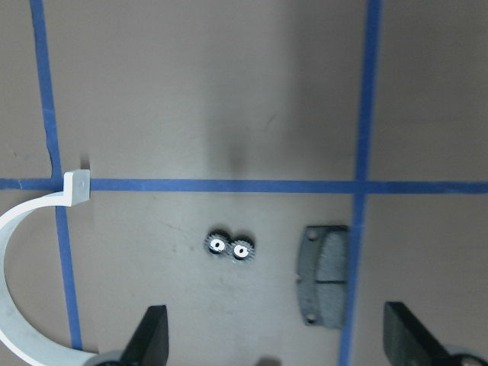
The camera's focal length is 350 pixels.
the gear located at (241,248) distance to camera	28.8 cm
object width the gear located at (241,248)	1.9 cm
